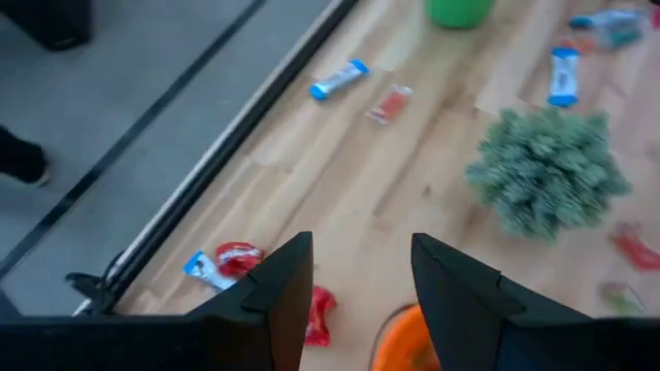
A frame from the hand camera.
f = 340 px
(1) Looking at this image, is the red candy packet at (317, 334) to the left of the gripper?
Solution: yes
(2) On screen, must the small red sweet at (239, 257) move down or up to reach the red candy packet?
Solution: down
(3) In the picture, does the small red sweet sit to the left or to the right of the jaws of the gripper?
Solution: left
